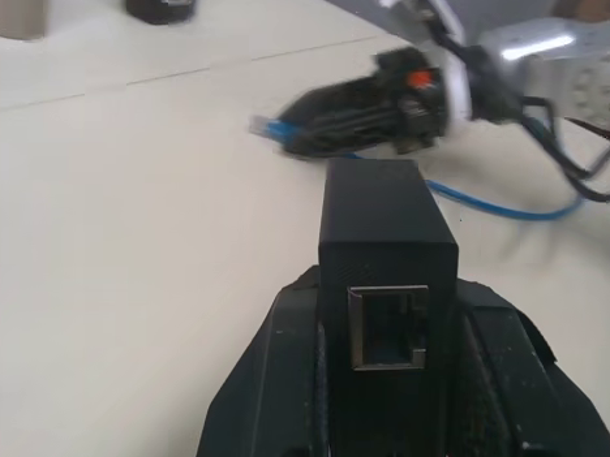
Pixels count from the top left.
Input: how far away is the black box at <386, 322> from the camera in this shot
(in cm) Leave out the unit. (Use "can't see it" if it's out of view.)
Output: 7.2
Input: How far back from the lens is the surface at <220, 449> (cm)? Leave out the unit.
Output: 6.0
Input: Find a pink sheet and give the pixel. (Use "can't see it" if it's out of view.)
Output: can't see it
